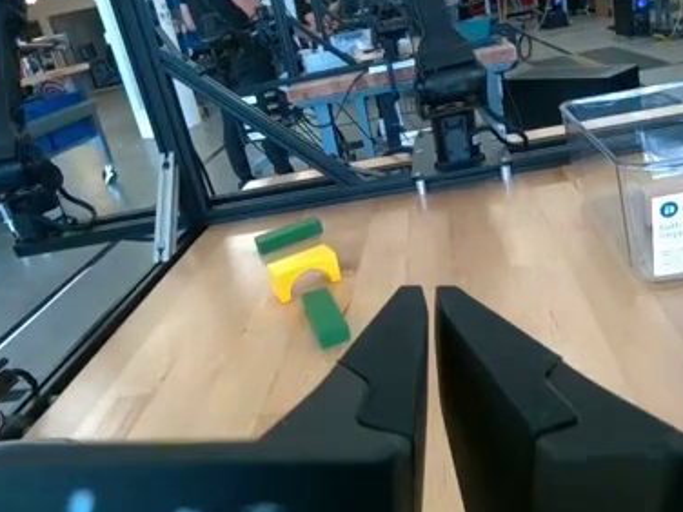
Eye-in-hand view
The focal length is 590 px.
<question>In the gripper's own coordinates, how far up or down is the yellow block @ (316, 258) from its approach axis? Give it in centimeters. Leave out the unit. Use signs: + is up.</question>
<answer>-18</answer>
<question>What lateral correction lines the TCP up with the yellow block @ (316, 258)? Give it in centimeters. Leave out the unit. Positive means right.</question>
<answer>-7</answer>
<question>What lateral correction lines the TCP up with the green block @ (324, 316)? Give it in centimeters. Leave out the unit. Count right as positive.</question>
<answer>-6</answer>
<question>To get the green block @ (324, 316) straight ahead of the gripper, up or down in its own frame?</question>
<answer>down</answer>
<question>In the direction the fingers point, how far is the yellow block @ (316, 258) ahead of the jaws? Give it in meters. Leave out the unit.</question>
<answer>0.40</answer>
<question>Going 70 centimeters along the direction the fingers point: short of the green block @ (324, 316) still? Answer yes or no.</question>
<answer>no</answer>
